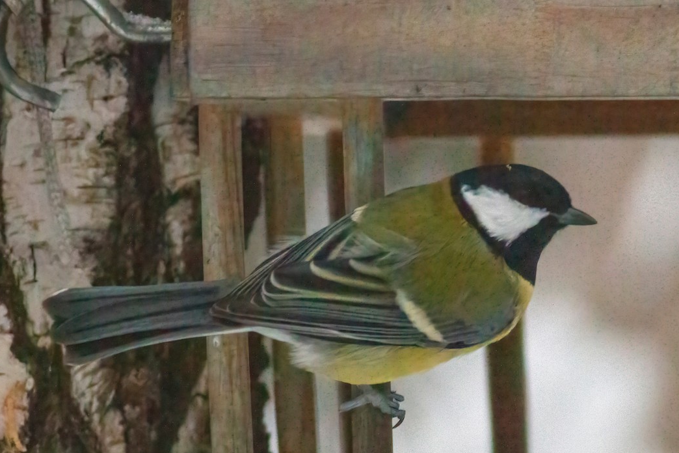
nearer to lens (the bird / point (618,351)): bird
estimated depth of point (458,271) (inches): 9.8
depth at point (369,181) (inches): 10.1
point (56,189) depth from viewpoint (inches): 10.8
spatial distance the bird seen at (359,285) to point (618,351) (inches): 3.6
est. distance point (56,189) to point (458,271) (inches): 4.3
